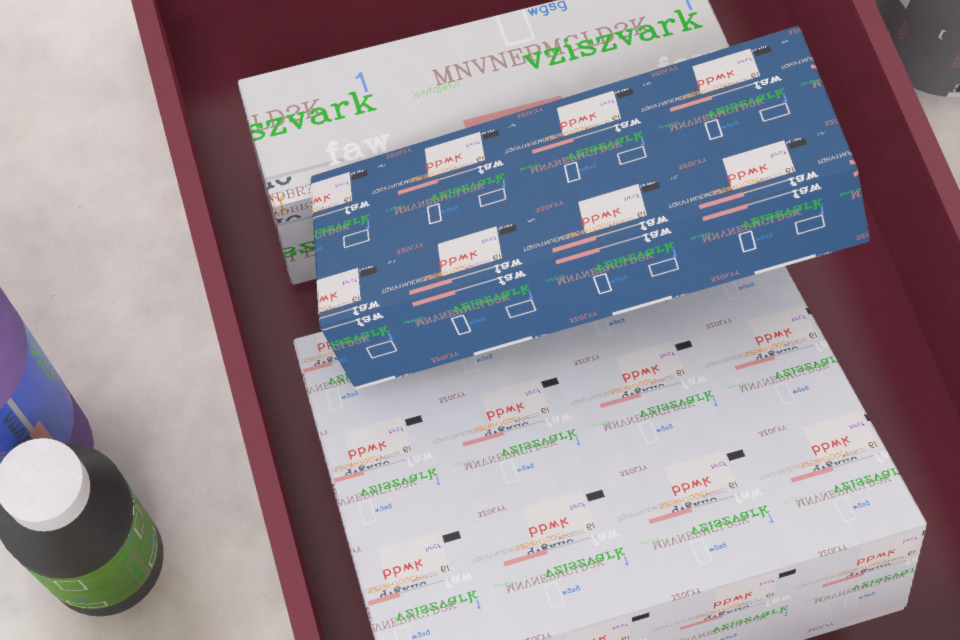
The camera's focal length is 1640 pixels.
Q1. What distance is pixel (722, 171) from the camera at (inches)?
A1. 23.3 inches

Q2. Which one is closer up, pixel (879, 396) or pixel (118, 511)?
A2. pixel (118, 511)

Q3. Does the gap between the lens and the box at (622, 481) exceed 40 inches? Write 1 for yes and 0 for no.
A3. 0

